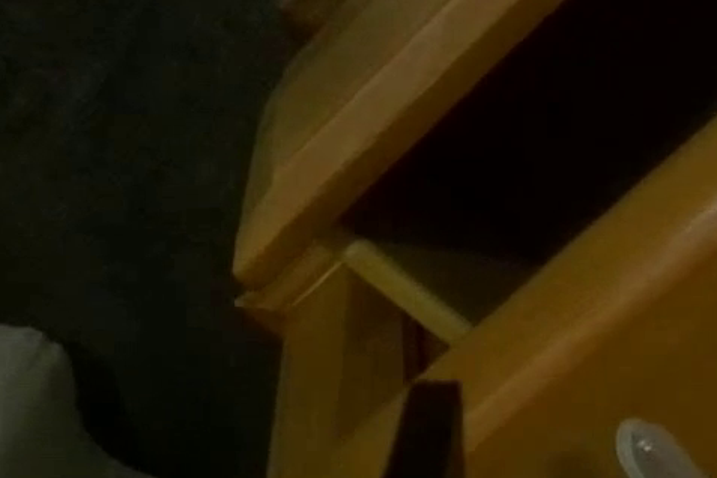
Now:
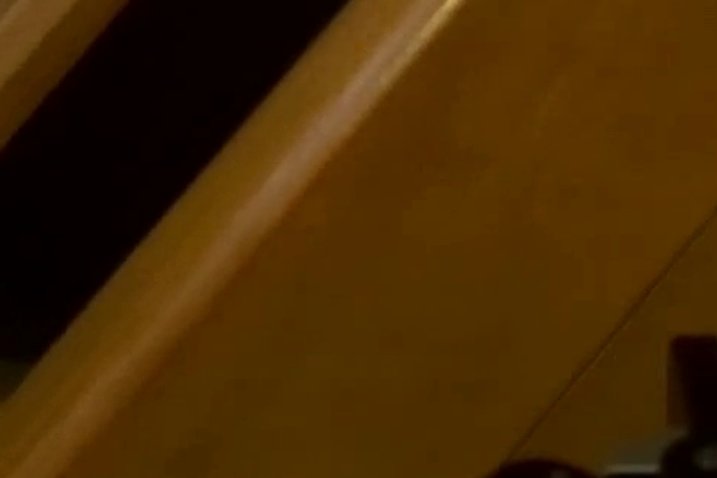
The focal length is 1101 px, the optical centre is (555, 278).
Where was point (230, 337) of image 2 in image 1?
[676, 320]
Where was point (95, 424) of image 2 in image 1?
[554, 372]
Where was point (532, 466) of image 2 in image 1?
on the gripper
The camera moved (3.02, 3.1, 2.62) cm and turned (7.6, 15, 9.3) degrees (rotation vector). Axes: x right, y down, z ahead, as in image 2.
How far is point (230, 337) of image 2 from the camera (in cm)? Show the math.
Match in image 1: (676, 320)
Lens distortion: small
Without the rotation = (676, 320) rotated by (-7.6, -15, -9.3) degrees = (404, 472)
Shift in x = 404 − 230 = 174 px
Pixels from centre = 404 − 555 = -151 px
Depth = (focal length × move right − pixels from centre × move ahead) ÷ shift = (1101 × 3.02 − (-151) × 2.62) ÷ 174 = (3325.02 − (-395.62)) ÷ 174 = 3720.64 ÷ 174 = 21.4 cm
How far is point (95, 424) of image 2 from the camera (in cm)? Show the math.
Match in image 1: (554, 372)
Lens distortion: small
Without the rotation = (554, 372) rotated by (-7.6, -15, -9.3) degrees = (285, 551)
Shift in x = 285 − 95 = 190 px
Pixels from centre = 285 − 555 = -270 px
Depth = (focal length × move right − pixels from centre × move ahead) ÷ shift = (1101 × 3.02 − (-270) × 2.62) ÷ 190 = (3325.02 − (-707.4)) ÷ 190 = 4032.42 ÷ 190 = 21.2 cm
